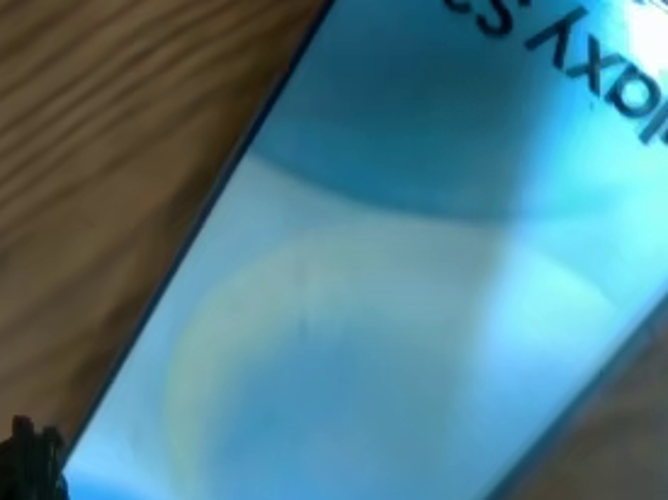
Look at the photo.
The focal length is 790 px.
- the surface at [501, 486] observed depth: 148 mm.
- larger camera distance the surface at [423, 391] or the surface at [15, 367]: The surface at [15, 367].
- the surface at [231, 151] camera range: 148 mm.
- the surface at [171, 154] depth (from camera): 152 mm.
